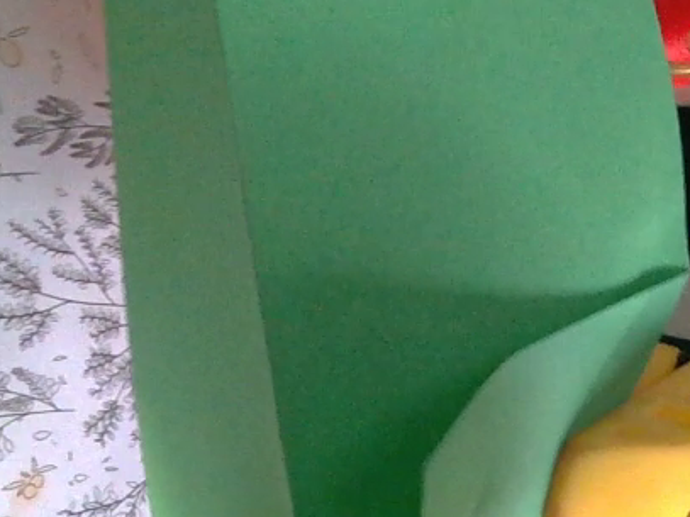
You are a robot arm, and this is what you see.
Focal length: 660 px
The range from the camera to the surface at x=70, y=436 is 0.243 m.
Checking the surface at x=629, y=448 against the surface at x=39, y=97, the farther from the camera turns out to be the surface at x=39, y=97.
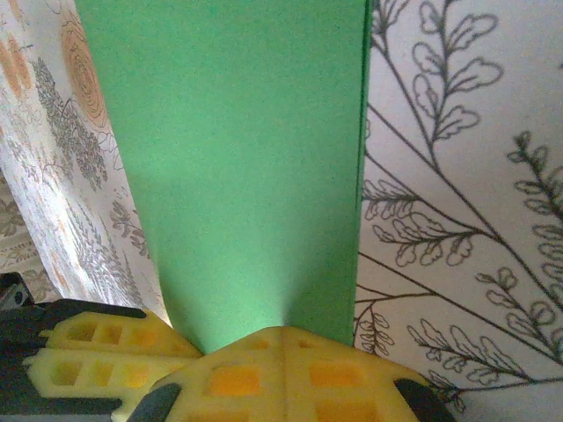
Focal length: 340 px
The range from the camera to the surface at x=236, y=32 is 0.066 m.
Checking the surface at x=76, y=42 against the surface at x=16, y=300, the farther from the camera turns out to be the surface at x=16, y=300.
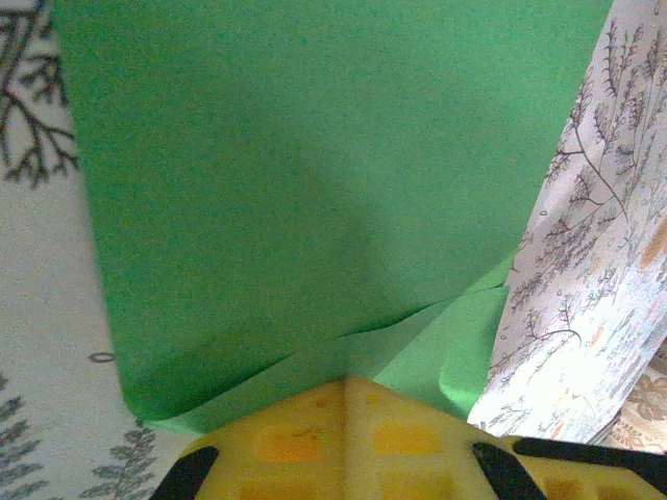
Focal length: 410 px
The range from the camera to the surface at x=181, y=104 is 0.047 m.
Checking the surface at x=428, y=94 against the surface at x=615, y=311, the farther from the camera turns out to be the surface at x=615, y=311.
